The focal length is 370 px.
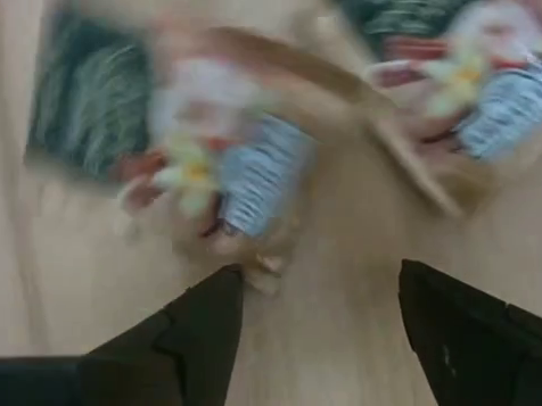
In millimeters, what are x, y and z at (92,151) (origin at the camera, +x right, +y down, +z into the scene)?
(-51, -15, 107)

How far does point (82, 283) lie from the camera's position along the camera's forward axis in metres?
0.109

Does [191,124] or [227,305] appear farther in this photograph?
[191,124]

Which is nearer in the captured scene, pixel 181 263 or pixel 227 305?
pixel 227 305

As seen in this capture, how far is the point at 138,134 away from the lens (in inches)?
4.21

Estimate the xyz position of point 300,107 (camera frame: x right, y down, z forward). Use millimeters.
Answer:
(9, -28, 108)

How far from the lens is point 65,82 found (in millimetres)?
106

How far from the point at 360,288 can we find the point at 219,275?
1.72 inches

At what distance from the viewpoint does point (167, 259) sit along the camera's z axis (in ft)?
0.357

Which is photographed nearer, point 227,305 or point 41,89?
point 227,305

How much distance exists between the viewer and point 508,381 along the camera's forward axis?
0.059 m

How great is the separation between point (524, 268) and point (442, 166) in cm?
4.3

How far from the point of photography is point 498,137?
0.106m

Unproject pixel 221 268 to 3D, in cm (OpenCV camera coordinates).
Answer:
(-1.3, 1.8, 10.1)

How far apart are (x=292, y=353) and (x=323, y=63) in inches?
3.42

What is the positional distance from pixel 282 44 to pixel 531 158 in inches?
3.12

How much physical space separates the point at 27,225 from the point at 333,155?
0.298ft

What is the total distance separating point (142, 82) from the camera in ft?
0.350

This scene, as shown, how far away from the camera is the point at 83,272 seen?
0.109m

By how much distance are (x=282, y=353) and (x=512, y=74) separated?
106mm

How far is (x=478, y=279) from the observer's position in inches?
4.34
